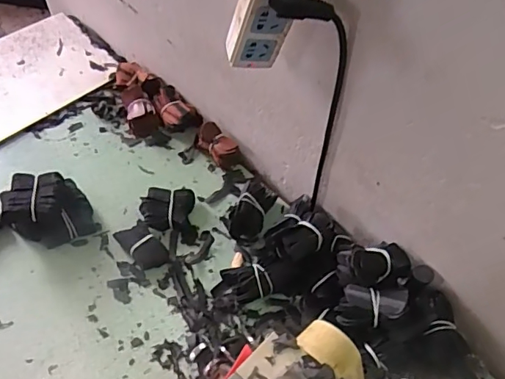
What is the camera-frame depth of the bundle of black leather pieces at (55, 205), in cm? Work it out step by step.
Edges: (1, 209), (93, 210)
Real span across the line of sight ≈ 12.5 cm
Span in the image = √((93 - 1)² + (210 - 209)²) = 92 px
Focal length ≈ 480 px
Depth = focal length × real span / span in the image = 480 × 12.5 / 92 = 65.2 cm
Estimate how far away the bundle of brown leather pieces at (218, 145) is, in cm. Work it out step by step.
Edges: (199, 129), (239, 164)
Real span across the line of sight ≈ 8.2 cm
Span in the image = √((239 - 199)² + (164 - 129)²) = 53 px
Depth = focal length × real span / span in the image = 480 × 8.2 / 53 = 74.3 cm
